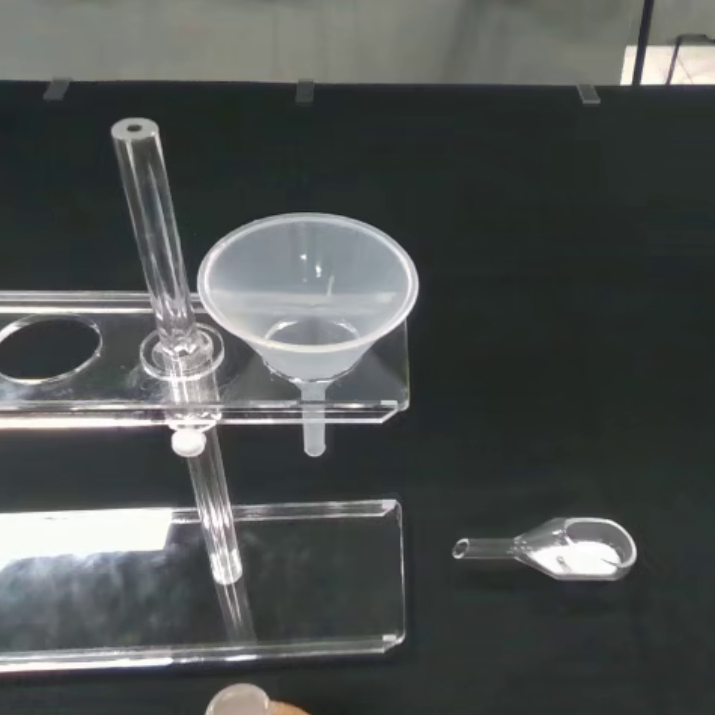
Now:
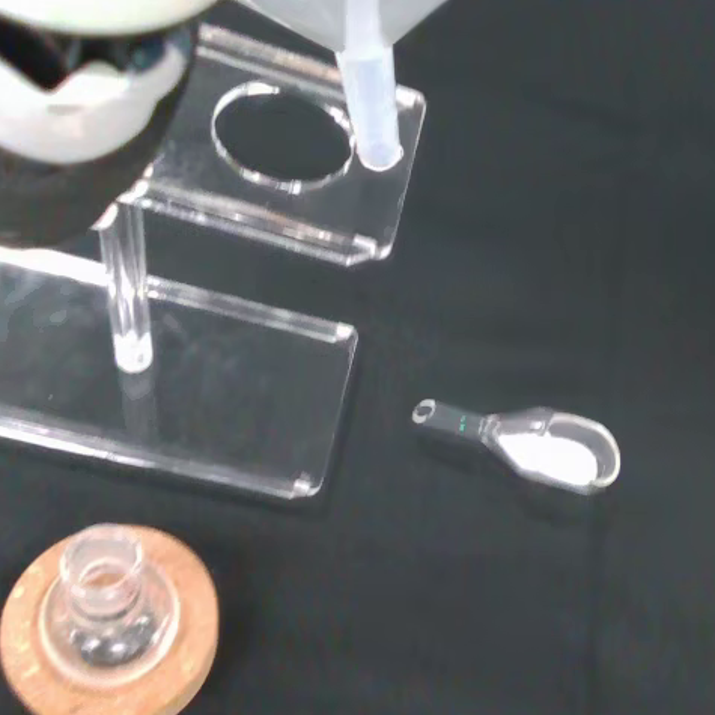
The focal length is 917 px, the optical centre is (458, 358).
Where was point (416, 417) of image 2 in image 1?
[456, 555]
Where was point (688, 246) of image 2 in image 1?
[642, 363]
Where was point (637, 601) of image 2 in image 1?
[689, 656]
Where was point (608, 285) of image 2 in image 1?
[587, 411]
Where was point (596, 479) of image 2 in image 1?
[621, 563]
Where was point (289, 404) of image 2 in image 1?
[358, 575]
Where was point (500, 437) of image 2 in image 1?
[530, 552]
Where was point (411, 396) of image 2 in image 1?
[449, 541]
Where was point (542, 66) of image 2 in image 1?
[483, 262]
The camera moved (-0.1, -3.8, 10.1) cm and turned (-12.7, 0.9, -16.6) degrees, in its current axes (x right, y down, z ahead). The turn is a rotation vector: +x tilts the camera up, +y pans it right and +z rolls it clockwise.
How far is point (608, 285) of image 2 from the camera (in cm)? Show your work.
Match in image 1: (587, 411)
Lens distortion: small
Without the rotation = (587, 411) rotated by (12.7, -0.9, 16.6) degrees = (582, 242)
Disparity in y = 242 - 285 = -43 px
Pixels from centre = 242 - 358 = -116 px
Depth = (focal length · move down - pixels from centre · move ahead) / disparity = (917 · (-3.8) - (-116) · 10.1) / (-43) = (-3484.6 - (-1171.6)) / (-43) = -2313 / (-43) = 53.8 cm
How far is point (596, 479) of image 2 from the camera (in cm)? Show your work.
Match in image 1: (621, 563)
Lens distortion: small
Without the rotation = (621, 563) rotated by (12.7, -0.9, 16.6) degrees = (567, 393)
Disparity in y = 393 - 479 = -86 px
Pixels from centre = 393 - 358 = 35 px
Depth = (focal length · move down - pixels from centre · move ahead) / disparity = (917 · (-3.8) - 35 · 10.1) / (-86) = (-3484.6 - 353.5) / (-86) = -3838.1 / (-86) = 44.6 cm
